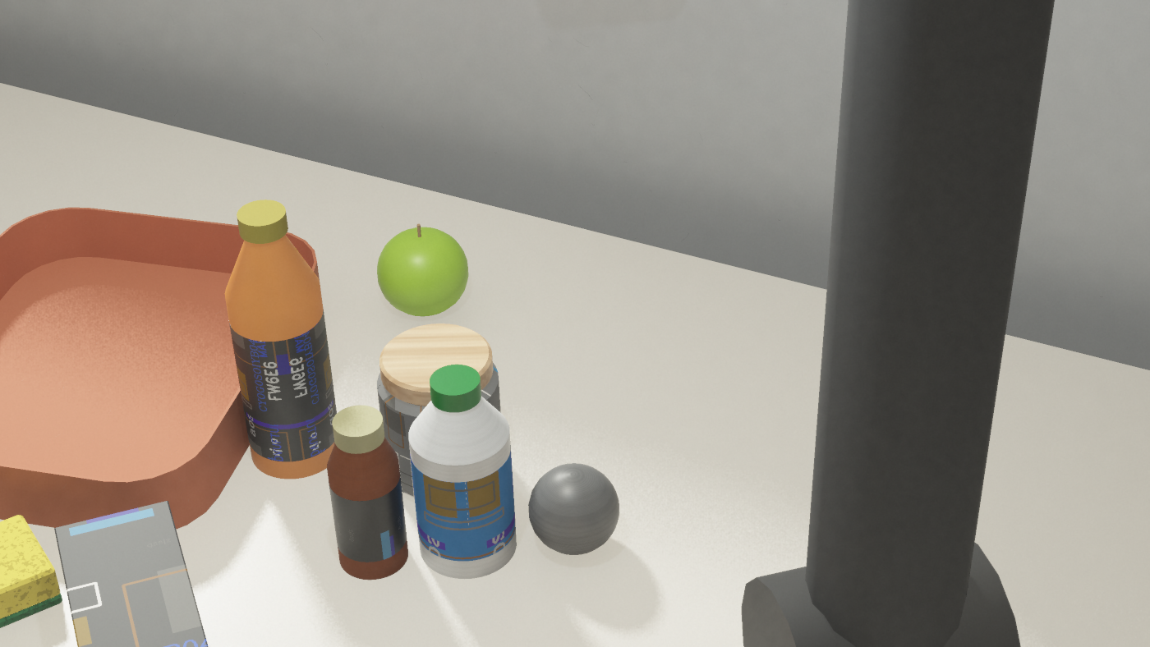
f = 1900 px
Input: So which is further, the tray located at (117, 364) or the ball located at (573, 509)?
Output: The tray.
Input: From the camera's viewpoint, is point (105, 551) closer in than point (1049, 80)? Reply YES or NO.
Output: YES.
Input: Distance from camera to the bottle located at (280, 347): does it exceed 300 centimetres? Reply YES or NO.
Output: NO.
